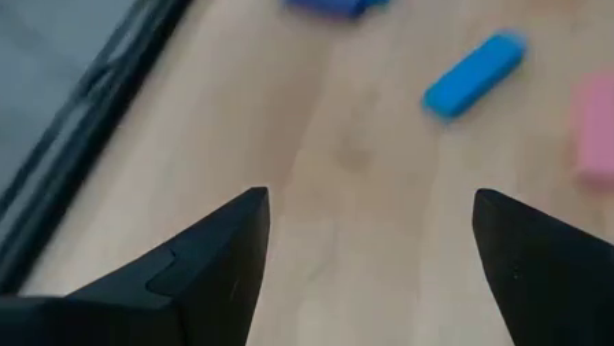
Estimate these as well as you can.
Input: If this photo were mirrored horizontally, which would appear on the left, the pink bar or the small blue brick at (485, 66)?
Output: The pink bar
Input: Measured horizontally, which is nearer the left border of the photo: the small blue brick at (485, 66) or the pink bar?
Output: The small blue brick
